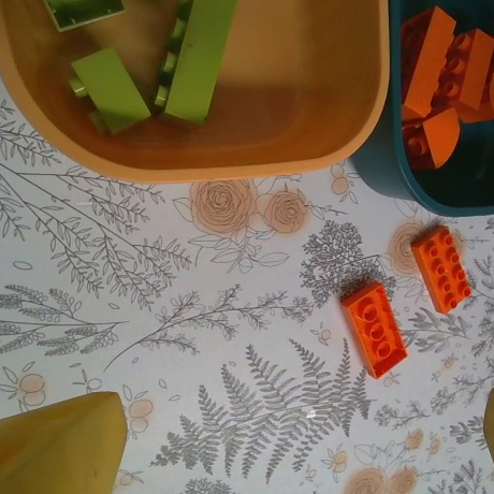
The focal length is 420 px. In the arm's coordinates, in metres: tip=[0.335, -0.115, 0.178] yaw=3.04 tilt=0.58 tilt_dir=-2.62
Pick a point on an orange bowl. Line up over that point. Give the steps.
Orange bowl: at (273, 147)
Going straight down, the gripper lands at: (167, 287)
Gap right in the image: about 0.060 m
Gap up in the image: about 0.079 m
Image right, in the arm's axes = (cos(yaw), sin(yaw)) = (cos(3.04), sin(3.04)) = (-0.995, 0.101)
Image up, in the arm's axes = (-sin(yaw), cos(yaw)) = (-0.101, -0.995)
Move = gap right * image right + gap up * image up = 0.060 * (-0.995, 0.101) + 0.079 * (-0.101, -0.995) = (-0.068, -0.073) m
New position = tip + move = (0.335, -0.115) + (-0.068, -0.073) = (0.267, -0.188) m
Distance to move = sqrt((-0.068)^2 + (-0.073)^2) = 0.100 m
Lined up before the move (within 0.02 m)? 0.100 >= 0.02, so no
